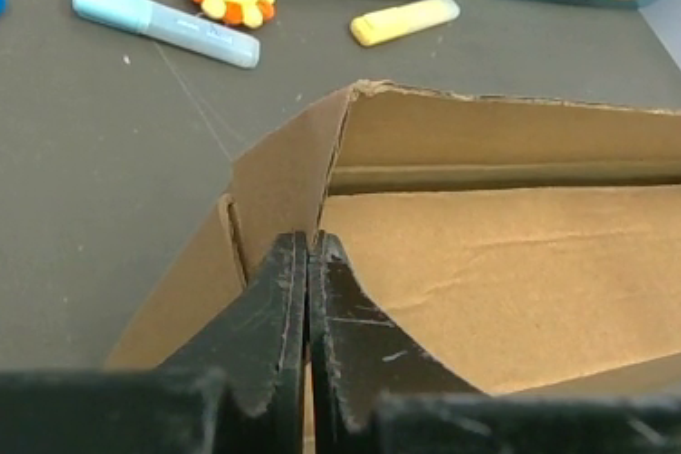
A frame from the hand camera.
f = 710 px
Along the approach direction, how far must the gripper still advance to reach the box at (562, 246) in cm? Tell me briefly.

About 4.0 cm.

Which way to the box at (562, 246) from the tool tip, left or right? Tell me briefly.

My answer: right.

